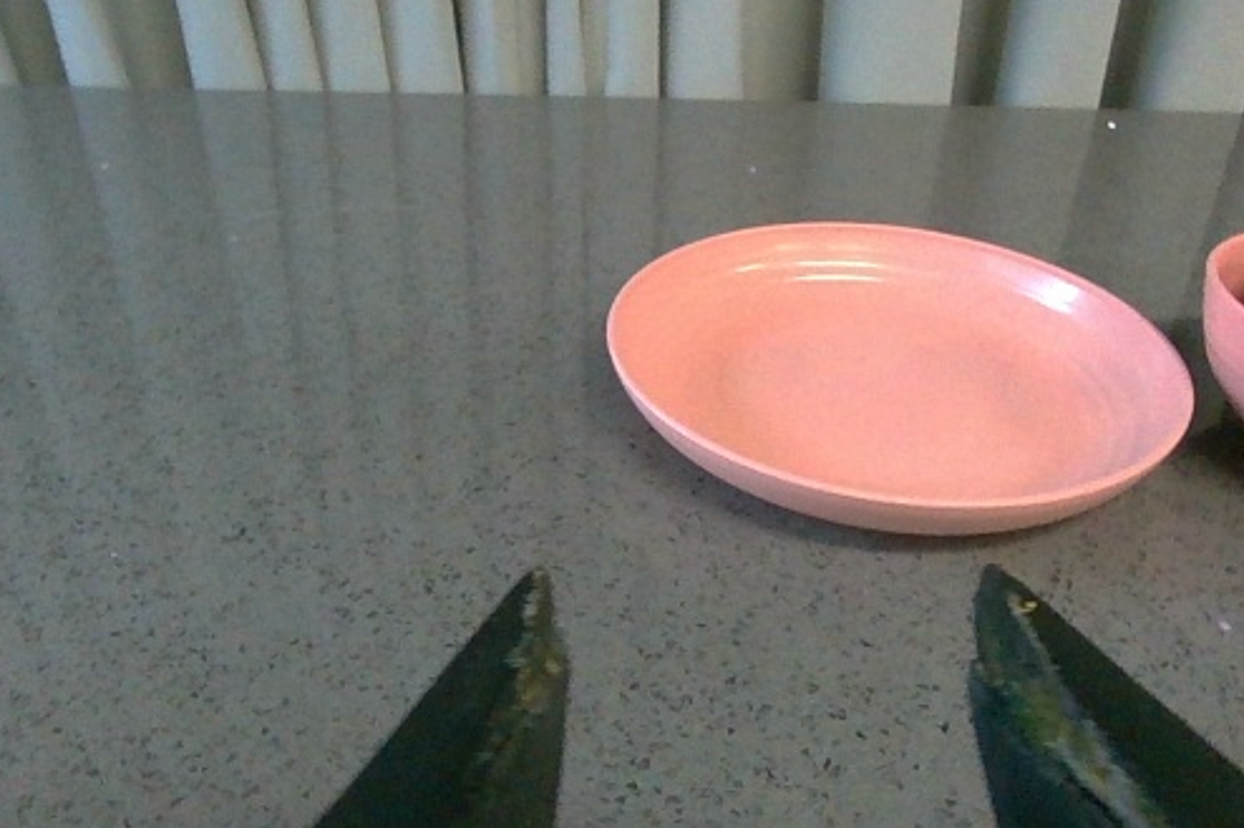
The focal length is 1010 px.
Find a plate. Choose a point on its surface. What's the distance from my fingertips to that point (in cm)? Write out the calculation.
Where the fingertips would meet: pixel (742, 581), depth ≈ 10.2 cm
Plate: pixel (887, 378), depth ≈ 35.9 cm
Forward = object depth - fingertip depth = 35.9 - 10.2 = 25.7 cm
Right of the fingertips ≈ 7.4 cm
Down from the fingertips ≈ -1.8 cm
Total distance = √(forward² + right² + down²) = √(25.7² + 7.4² + (-1.8)²) = 26.8 cm
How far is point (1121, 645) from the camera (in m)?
0.252
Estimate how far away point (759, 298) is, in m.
0.406
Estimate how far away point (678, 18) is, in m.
0.696
